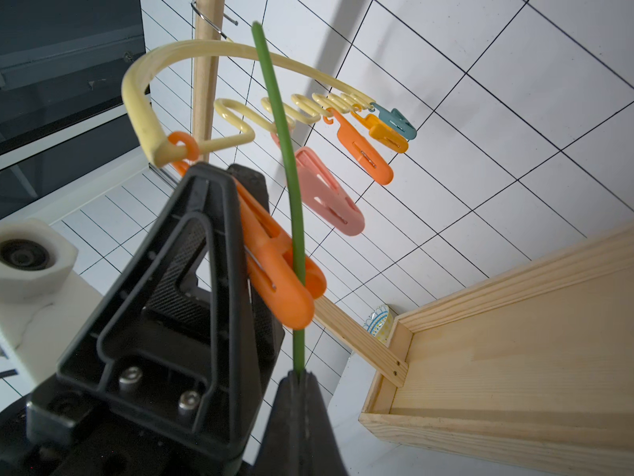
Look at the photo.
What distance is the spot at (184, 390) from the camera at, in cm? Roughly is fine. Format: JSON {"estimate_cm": 8}
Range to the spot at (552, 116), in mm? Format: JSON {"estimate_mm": 366}
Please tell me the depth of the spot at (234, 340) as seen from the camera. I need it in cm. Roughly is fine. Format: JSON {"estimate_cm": 8}
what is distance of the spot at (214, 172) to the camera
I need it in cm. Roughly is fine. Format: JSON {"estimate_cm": 8}
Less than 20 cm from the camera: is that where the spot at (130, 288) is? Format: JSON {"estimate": true}
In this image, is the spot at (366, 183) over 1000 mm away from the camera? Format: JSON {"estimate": false}
